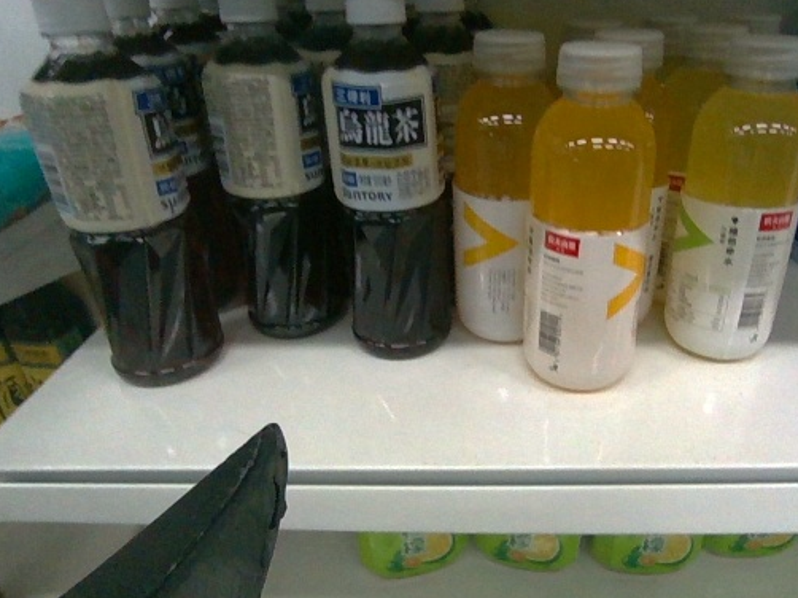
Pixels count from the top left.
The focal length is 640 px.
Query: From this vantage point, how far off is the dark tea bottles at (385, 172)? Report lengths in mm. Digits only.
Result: 336
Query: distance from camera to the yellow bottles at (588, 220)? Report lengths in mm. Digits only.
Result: 314
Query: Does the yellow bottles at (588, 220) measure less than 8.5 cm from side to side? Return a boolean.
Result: True
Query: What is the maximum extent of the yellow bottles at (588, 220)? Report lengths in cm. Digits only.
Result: 18.6
